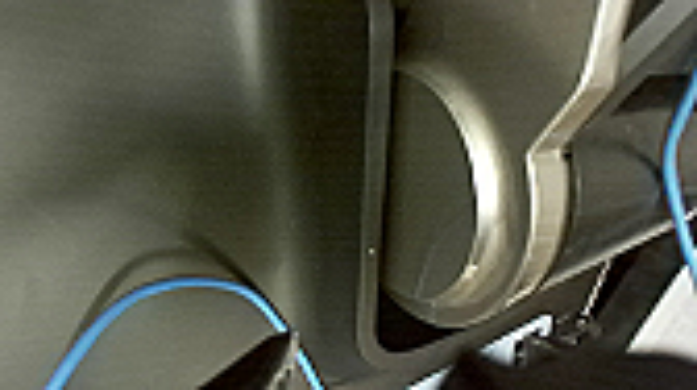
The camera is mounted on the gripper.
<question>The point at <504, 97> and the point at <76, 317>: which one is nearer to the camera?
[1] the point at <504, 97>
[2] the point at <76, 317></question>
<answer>1</answer>
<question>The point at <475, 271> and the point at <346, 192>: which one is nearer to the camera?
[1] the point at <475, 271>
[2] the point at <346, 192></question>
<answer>1</answer>
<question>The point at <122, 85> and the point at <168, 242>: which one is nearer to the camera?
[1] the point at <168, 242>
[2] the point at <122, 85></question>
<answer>2</answer>
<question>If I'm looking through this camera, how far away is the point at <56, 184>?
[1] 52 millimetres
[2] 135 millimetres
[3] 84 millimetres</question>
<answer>2</answer>
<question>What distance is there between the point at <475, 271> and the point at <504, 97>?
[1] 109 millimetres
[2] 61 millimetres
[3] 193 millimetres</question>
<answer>2</answer>
